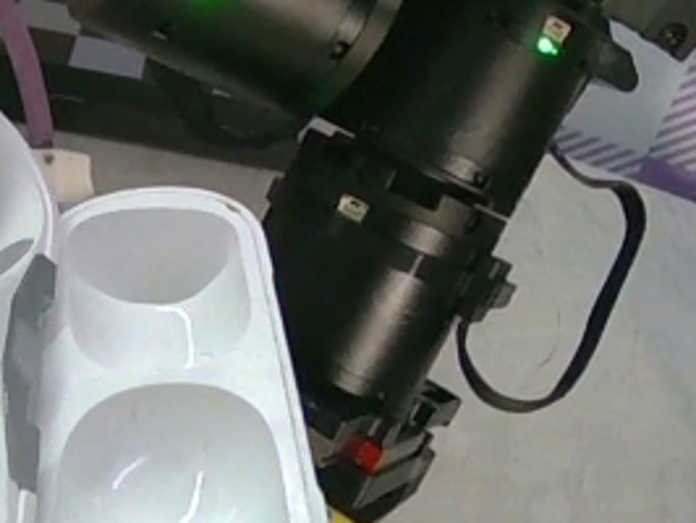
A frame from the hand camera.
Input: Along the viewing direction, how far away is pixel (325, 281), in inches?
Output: About 9.9 inches.
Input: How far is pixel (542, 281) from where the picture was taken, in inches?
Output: It's 22.2 inches away.
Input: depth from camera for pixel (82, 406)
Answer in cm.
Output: 7.4 centimeters from the camera.
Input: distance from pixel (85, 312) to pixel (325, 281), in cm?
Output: About 16.6 centimeters apart.
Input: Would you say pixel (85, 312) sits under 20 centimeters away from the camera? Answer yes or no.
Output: Yes.
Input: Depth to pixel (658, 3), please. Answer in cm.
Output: Looks like 22.1 centimeters.
